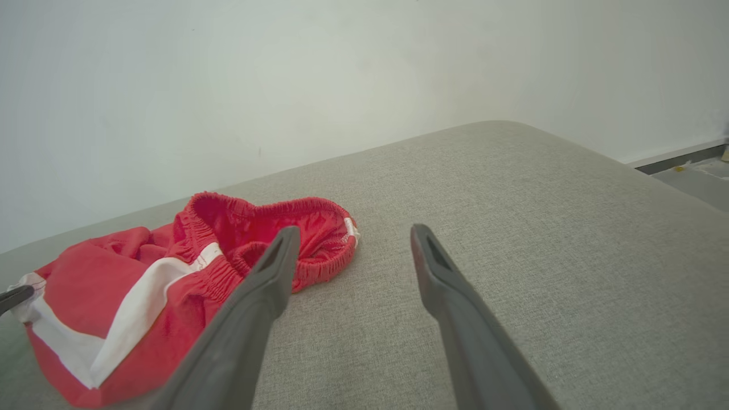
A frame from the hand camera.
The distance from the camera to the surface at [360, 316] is 7.9 inches.
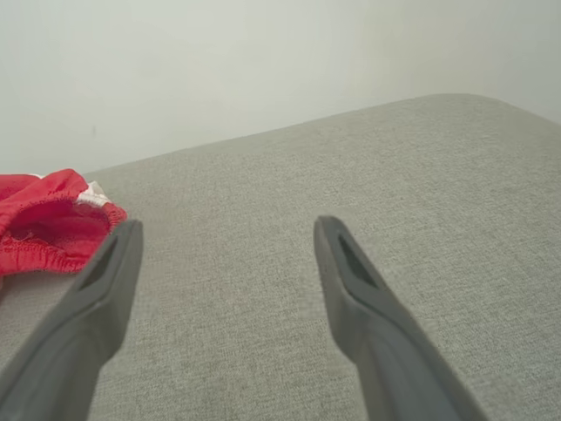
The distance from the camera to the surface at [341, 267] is 3.7 inches.
